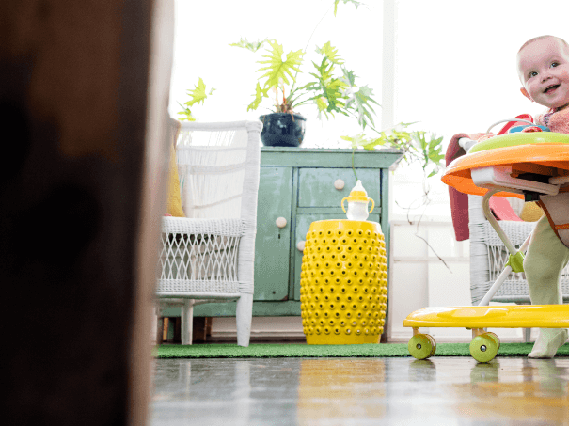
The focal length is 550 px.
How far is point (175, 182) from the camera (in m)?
2.143
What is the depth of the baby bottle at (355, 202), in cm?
230.5
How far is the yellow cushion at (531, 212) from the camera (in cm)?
232.2
